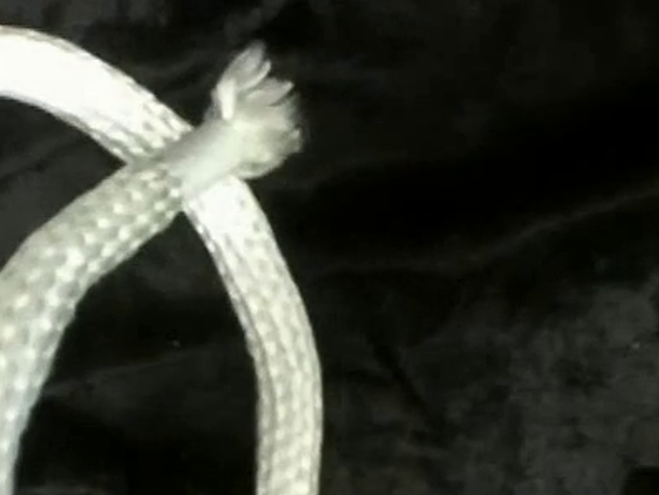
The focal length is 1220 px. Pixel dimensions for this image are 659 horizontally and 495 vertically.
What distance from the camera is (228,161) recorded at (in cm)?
24.1

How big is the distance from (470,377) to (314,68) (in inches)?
3.00

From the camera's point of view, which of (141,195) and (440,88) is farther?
(440,88)

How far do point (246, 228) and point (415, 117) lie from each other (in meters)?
0.039

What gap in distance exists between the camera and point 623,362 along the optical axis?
0.903 feet

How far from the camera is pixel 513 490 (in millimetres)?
286

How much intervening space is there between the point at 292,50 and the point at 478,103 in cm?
3.8

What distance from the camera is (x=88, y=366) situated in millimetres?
268

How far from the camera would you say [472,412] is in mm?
277

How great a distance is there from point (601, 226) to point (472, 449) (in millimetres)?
57

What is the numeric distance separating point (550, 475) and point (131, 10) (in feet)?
0.456

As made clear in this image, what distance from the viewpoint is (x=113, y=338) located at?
0.872 feet

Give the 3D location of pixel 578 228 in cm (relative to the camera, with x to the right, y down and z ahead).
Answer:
(4.8, -0.3, 26.2)

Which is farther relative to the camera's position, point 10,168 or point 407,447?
point 407,447

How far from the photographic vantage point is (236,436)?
27.7 cm

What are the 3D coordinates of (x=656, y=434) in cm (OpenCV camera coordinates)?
(6.9, 4.1, 28.3)

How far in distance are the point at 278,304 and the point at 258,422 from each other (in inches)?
1.14

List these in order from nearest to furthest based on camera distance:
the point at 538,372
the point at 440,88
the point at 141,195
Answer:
the point at 141,195, the point at 440,88, the point at 538,372

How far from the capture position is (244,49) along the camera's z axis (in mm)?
244

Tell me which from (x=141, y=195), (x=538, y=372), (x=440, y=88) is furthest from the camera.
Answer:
(x=538, y=372)

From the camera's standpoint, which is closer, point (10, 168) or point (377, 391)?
point (10, 168)

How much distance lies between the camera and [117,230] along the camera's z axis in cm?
22.7

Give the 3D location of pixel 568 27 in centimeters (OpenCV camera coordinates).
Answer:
(4.3, -4.1, 24.7)
